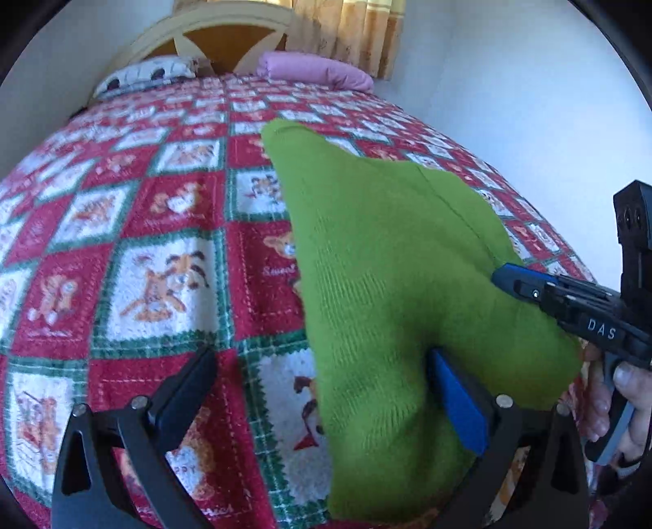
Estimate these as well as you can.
As far as I can tell, the point at (193, 376) is 3.3 inches from the camera.
The distance between the lens and the point at (276, 285) is 5.8 inches.
From the viewpoint of this photo, the point at (376, 335) is 3.8 inches away.
Of the two, the point at (157, 325) and the point at (414, 424), the one nearest the camera is the point at (414, 424).
